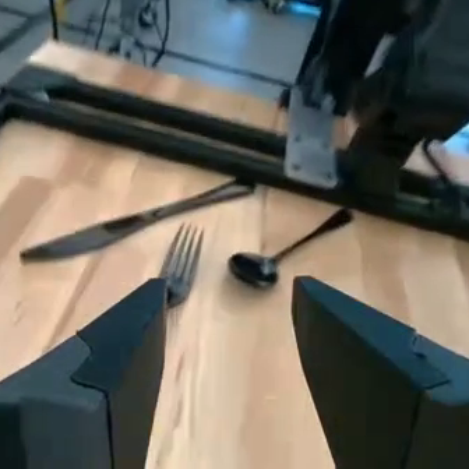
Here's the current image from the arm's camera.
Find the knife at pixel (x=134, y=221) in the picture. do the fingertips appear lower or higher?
lower
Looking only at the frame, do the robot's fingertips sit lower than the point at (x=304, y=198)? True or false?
true
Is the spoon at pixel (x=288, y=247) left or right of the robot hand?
right
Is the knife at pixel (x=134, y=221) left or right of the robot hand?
left
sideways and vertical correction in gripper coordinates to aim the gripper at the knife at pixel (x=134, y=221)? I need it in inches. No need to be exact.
left by 2 in, down by 3 in
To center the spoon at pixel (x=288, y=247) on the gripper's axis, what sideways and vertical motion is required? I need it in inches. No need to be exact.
right by 3 in, down by 4 in
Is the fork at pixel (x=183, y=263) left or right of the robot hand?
left
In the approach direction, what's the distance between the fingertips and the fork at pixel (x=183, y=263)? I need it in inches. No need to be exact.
9 in
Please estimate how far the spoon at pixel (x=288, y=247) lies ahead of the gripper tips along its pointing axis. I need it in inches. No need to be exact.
11 in
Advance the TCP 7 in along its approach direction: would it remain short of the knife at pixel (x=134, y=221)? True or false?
true
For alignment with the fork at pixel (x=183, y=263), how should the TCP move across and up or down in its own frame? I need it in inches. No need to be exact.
left by 1 in, down by 4 in
